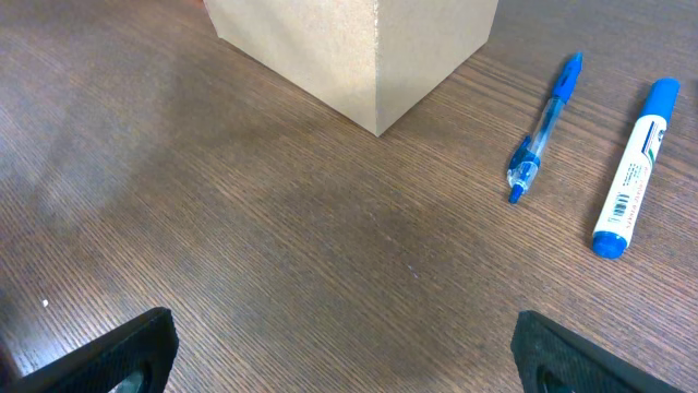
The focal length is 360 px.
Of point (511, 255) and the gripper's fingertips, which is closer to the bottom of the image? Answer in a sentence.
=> The gripper's fingertips are closer to the bottom edge than point (511, 255).
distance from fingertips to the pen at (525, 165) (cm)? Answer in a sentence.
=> The pen at (525, 165) lies roughly 16.8 centimeters from the fingertips.
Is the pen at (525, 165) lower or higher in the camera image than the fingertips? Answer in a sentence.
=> In the camera image, the pen at (525, 165) appears higher than the fingertips.
